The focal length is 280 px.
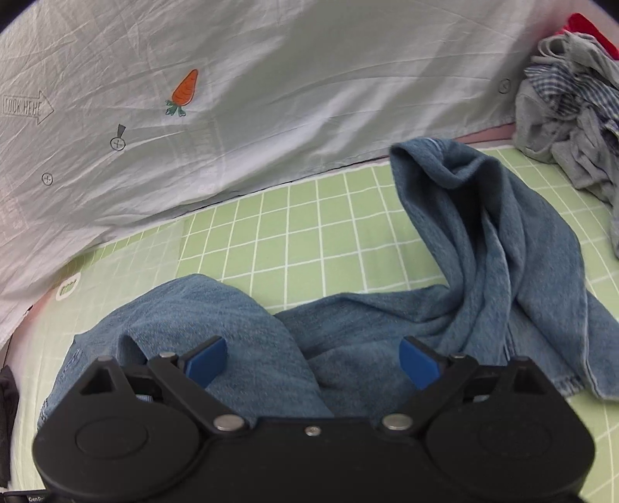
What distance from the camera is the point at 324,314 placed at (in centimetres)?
22.3

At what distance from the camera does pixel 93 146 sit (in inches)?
11.90

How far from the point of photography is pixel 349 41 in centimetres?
24.8

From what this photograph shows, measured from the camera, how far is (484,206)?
179mm

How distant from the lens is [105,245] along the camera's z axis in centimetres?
42.8

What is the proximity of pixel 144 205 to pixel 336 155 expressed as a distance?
30.0cm

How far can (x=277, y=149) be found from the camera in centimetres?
33.9

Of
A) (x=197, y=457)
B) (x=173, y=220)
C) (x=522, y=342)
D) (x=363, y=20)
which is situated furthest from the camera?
(x=173, y=220)

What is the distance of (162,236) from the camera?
37.2cm

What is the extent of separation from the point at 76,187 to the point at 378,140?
473 mm

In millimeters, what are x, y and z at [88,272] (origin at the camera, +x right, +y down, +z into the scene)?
(-413, 18, 405)

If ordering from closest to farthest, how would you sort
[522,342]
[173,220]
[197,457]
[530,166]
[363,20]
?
1. [197,457]
2. [522,342]
3. [363,20]
4. [530,166]
5. [173,220]

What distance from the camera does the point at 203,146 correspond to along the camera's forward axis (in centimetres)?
33.4

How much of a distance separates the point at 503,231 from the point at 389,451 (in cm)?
18.1

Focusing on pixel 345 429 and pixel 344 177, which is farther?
pixel 344 177

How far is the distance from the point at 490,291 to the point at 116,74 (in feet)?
1.49

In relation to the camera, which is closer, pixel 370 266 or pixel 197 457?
pixel 197 457

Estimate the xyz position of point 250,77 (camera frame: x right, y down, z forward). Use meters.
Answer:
(-0.073, -0.214, 0.275)

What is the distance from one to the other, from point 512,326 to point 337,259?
0.529ft

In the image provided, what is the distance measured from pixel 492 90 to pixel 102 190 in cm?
58.9

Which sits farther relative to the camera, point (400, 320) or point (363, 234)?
point (363, 234)

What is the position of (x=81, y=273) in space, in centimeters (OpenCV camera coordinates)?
(-44.6, 2.0, 41.5)

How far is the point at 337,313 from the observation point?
0.722ft
